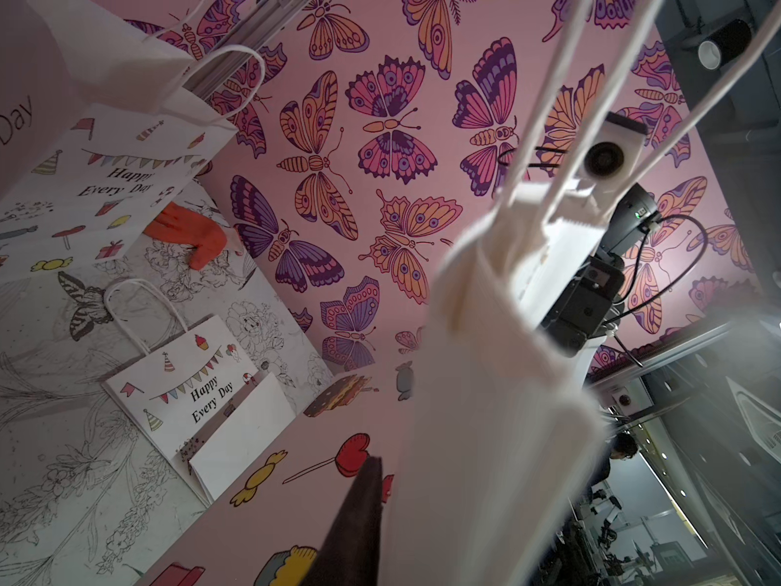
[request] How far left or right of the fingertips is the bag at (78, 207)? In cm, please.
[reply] For the fingers to line up with the bag at (78, 207), the hand should shift 33.6 cm to the left.
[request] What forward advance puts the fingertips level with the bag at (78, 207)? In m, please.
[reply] Counting only the direction the gripper points, the bag at (78, 207) is ahead of the jaw tips by 0.267 m.
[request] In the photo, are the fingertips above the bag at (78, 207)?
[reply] No.
